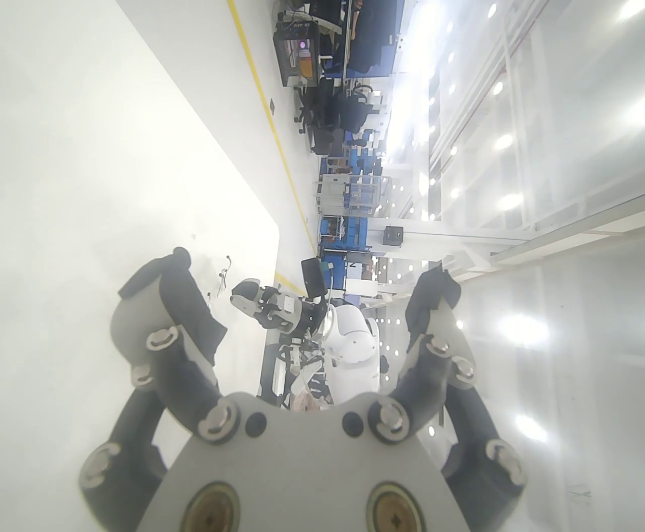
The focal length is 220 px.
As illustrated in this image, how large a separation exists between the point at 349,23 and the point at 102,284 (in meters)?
3.456

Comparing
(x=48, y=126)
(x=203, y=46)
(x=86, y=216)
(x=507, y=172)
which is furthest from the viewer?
(x=507, y=172)

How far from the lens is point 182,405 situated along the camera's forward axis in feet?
0.210

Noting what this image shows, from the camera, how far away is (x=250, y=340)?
0.653m

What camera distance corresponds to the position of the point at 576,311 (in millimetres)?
3306

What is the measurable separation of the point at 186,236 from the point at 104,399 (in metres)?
0.223

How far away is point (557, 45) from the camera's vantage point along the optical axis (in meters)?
3.535

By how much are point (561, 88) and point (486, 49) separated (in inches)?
75.70

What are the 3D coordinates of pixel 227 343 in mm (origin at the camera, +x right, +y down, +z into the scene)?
(-188, 179, 509)

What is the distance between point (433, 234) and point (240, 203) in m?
5.801

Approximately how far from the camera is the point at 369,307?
23.551 feet

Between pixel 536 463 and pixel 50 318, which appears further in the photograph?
pixel 536 463

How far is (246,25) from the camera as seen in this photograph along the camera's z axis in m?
1.734

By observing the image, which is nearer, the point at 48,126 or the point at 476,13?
the point at 48,126

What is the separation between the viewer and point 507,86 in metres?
4.356

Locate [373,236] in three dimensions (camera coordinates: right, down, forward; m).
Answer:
(1.713, -0.768, 6.085)

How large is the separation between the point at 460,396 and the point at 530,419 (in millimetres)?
5542

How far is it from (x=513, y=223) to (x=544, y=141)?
1.375 m

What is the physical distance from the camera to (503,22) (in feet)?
13.724

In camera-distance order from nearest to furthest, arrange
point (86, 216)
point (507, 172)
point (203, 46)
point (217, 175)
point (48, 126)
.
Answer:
point (48, 126) < point (86, 216) < point (217, 175) < point (203, 46) < point (507, 172)

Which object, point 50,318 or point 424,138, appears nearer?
point 50,318

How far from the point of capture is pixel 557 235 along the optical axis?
3539 millimetres

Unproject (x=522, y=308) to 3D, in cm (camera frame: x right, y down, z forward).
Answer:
(381.2, 78.5, 402.5)
